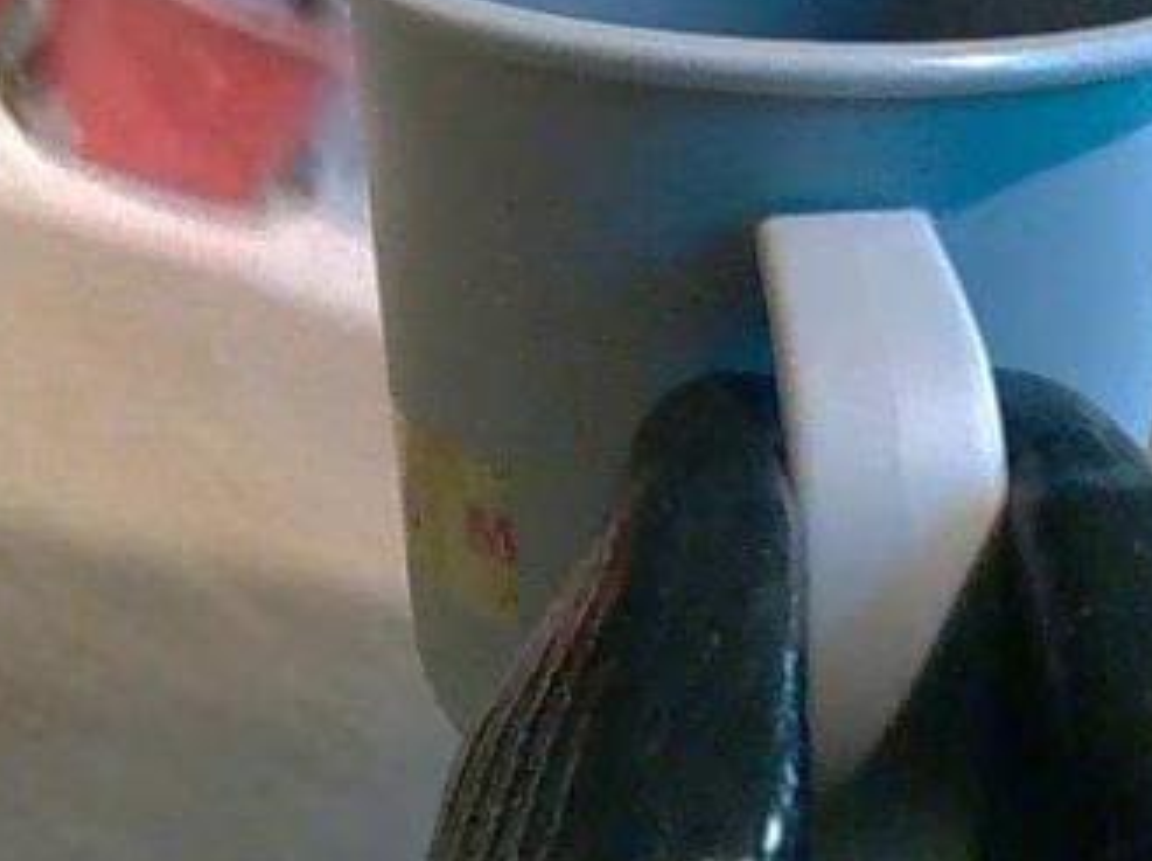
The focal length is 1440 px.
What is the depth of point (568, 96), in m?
0.096
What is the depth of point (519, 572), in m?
0.124
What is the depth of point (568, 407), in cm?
11.0
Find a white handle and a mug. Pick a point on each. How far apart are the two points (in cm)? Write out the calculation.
White handle: at (877, 351), depth ~ 7.8 cm
Mug: at (849, 131), depth ~ 9.2 cm
Gap in the image plane ~ 1.4 cm
Depth gap = 9.2 - 7.8 = 1.4 cm
Distance = sqrt(gap in the image plane**2 + depth gap**2) = sqrt(1.4**2 + 1.4**2) = 2.0 cm
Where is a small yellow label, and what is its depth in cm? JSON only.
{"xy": [449, 484], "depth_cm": 12.7}
